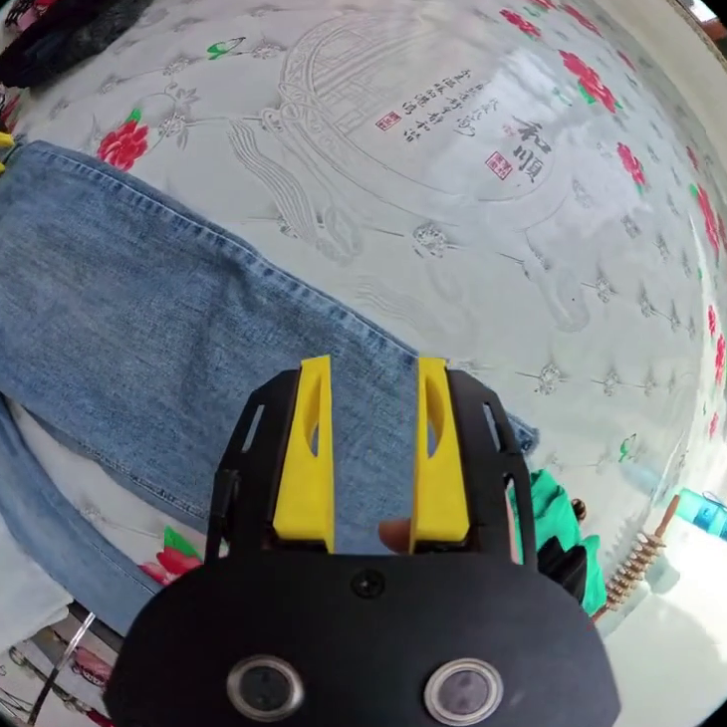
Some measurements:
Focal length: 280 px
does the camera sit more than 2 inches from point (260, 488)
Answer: yep
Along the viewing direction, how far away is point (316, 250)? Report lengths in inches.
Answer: about 9.8 inches
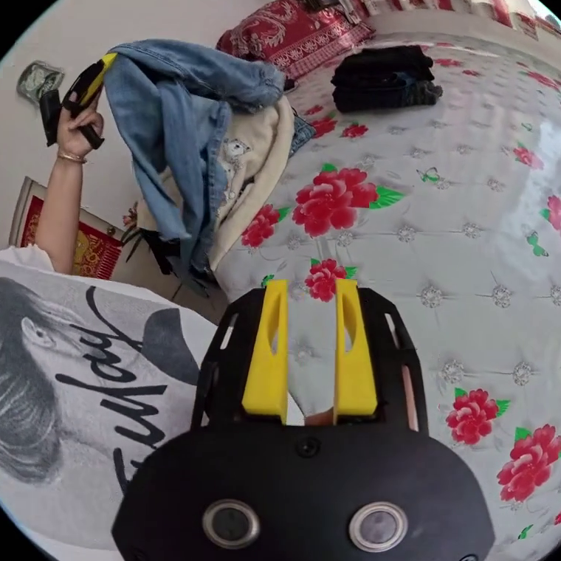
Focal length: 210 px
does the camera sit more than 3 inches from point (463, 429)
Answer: yep
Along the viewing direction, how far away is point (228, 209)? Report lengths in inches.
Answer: about 26.2 inches
